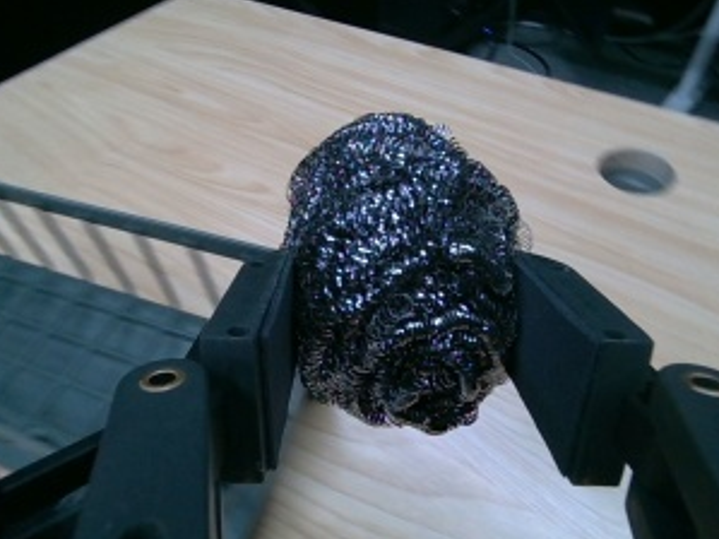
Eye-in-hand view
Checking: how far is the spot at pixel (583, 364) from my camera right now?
~2.9 in

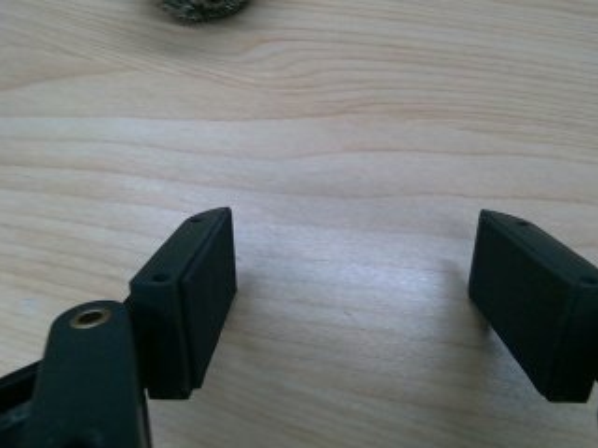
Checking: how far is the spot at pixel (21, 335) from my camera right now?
~4.1 in

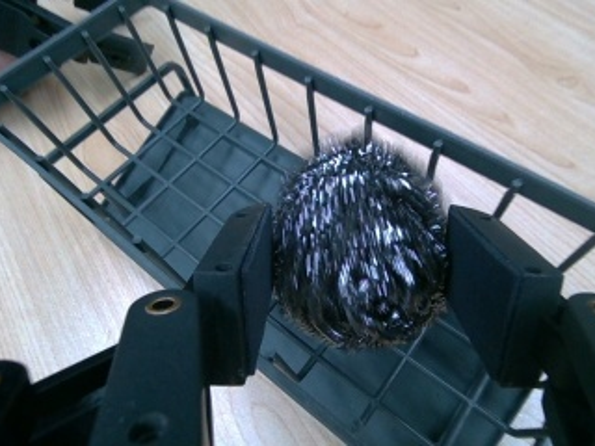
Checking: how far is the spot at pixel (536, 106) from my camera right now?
~10.0 in

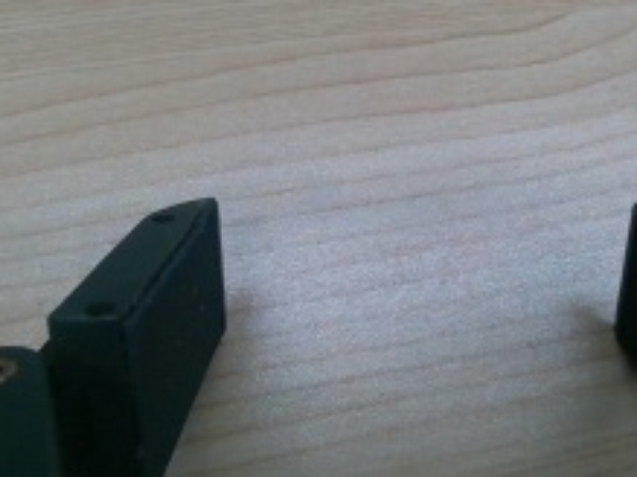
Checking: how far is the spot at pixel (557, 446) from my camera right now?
~3.9 in

